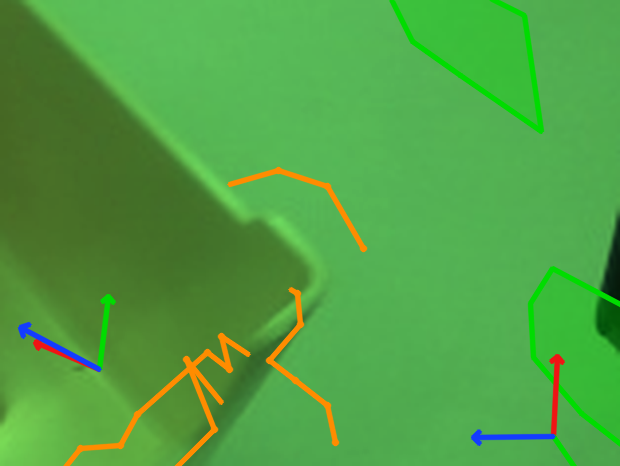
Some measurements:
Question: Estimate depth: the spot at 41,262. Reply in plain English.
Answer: The camera is separated from the spot at 41,262 by 24.0cm.

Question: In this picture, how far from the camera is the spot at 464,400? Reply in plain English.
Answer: The distance between the lens and the spot at 464,400 is 27.5cm.

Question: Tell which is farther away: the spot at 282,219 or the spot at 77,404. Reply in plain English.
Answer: Between the spot at 77,404 and the spot at 282,219, the one that lies farther from the camera is the spot at 282,219.

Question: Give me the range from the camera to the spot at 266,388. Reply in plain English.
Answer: The distance from the camera to the spot at 266,388 is 26.1cm.

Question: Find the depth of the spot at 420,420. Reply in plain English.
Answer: Measured from the camera, the spot at 420,420 is 26.9cm away.

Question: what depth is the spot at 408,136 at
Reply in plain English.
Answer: The camera is separated from the spot at 408,136 by 31.2cm.

